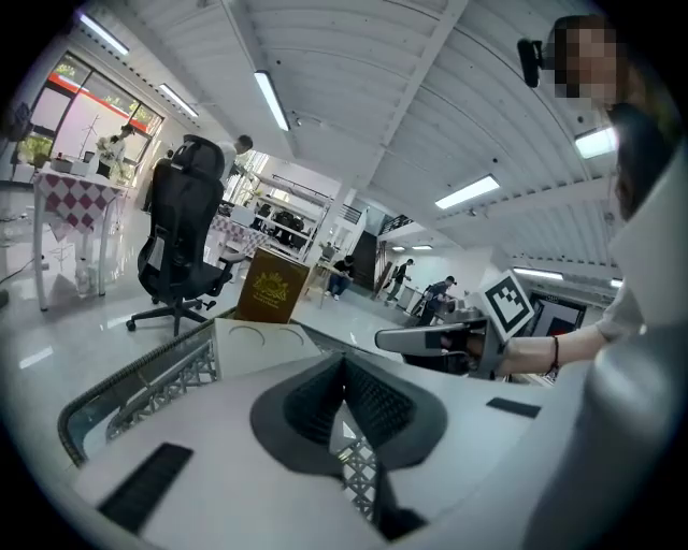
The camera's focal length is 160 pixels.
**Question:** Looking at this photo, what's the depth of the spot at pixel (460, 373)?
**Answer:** 0.15m

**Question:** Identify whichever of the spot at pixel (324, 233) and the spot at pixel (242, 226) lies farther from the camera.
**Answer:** the spot at pixel (324, 233)

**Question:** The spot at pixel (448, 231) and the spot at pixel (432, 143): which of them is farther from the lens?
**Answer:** the spot at pixel (448, 231)

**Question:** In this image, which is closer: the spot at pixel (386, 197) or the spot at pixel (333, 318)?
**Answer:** the spot at pixel (333, 318)

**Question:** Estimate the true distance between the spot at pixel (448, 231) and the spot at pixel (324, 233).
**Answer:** 3.17m

